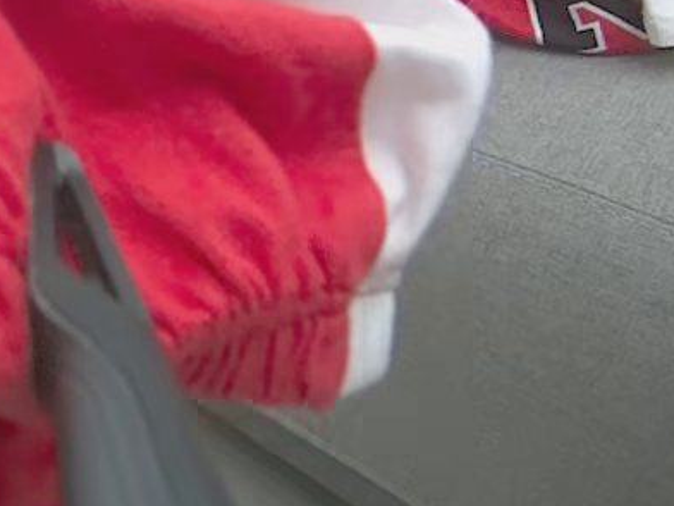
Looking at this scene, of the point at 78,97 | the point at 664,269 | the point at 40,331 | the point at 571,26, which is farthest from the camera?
the point at 571,26

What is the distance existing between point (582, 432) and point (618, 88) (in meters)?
0.156

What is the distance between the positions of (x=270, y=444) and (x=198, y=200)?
21.50 inches

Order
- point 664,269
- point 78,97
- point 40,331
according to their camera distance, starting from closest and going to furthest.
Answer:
point 40,331, point 78,97, point 664,269

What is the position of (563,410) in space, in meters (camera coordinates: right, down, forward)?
(0.094, 0.067, 0.446)

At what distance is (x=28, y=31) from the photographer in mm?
91

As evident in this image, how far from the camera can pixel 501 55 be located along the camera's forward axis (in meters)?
0.460

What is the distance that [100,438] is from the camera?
6.2cm

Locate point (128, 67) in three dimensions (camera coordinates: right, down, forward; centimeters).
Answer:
(-2.3, -2.1, 9.6)

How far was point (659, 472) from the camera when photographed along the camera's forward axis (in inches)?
17.25

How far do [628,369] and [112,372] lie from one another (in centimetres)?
38.3

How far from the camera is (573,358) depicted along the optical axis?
0.431 metres

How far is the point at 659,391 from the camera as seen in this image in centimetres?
42.0

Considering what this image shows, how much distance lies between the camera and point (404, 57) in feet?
0.362

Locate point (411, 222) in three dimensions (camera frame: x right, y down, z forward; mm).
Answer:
(9, -4, 117)

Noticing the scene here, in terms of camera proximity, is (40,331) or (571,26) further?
(571,26)

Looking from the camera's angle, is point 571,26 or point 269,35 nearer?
point 269,35

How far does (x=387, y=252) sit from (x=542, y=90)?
1.160 ft

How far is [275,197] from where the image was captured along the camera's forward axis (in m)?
0.100

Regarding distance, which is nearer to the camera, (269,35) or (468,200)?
(269,35)

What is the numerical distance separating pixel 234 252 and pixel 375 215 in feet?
0.067

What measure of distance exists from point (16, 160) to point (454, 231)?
1.199 feet

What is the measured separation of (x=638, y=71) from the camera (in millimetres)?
453
